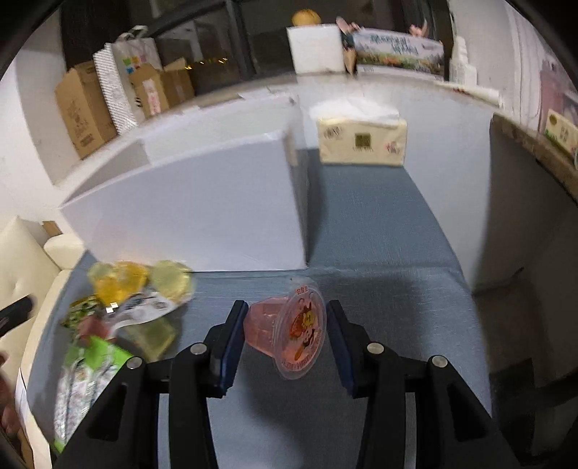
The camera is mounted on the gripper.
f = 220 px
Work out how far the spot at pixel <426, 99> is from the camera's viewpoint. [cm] 27.2 centimetres.
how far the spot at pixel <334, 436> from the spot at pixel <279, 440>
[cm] 3.6 centimetres.
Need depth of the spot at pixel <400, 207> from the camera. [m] 0.232 metres.
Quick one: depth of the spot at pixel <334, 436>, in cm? 10.0 centimetres.
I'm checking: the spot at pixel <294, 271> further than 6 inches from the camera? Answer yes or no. Yes.
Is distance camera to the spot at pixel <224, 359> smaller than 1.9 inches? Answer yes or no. No.
